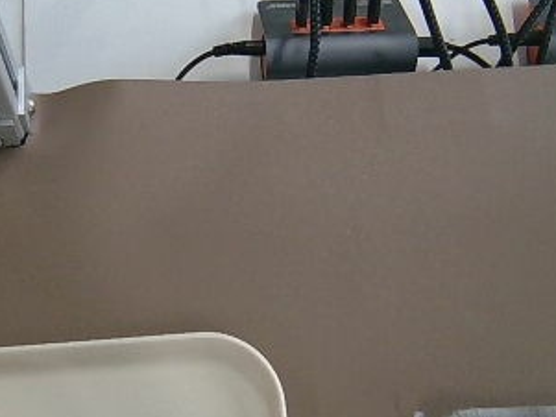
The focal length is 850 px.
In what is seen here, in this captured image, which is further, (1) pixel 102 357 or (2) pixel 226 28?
(2) pixel 226 28

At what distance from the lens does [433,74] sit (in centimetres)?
45.5

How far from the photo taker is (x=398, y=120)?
1.454 ft

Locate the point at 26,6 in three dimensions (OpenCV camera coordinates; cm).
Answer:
(-16.8, -13.5, 56.8)

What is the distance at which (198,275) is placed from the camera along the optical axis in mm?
402

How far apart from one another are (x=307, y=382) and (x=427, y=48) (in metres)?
0.253

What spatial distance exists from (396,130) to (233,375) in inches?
5.90

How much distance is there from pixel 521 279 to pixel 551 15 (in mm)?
178

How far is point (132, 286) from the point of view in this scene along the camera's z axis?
15.58 inches

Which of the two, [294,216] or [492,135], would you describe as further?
[492,135]

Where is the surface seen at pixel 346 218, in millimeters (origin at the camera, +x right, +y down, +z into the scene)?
(33, 5, 421)

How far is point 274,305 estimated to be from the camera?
401mm

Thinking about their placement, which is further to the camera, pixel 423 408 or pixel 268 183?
pixel 268 183

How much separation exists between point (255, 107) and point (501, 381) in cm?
17.6

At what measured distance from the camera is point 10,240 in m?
0.397

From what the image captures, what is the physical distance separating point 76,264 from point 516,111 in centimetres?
23.2

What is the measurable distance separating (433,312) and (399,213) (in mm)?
51

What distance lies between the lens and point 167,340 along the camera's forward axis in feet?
1.248

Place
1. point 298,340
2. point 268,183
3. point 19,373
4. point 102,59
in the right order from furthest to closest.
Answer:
1. point 102,59
2. point 268,183
3. point 298,340
4. point 19,373

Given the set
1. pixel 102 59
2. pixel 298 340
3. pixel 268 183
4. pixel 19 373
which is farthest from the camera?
pixel 102 59

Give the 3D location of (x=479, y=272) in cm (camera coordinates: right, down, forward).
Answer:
(9.4, 3.1, 41.8)

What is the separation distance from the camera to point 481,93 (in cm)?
45.4

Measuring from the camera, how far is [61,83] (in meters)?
0.547
